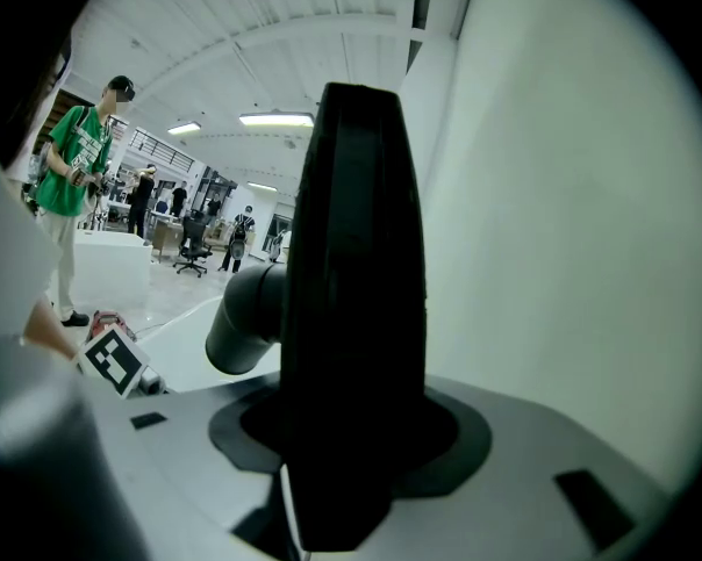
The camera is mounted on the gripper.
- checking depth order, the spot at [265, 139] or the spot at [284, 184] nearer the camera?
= spot at [265, 139]
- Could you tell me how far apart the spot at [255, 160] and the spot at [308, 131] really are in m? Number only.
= 2.57
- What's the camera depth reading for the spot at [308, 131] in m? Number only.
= 2.31
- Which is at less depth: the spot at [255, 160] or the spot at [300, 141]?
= spot at [300, 141]
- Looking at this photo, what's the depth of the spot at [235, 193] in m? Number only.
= 5.37
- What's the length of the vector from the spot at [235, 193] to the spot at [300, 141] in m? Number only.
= 4.40
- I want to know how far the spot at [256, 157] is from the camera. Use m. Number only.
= 3.62
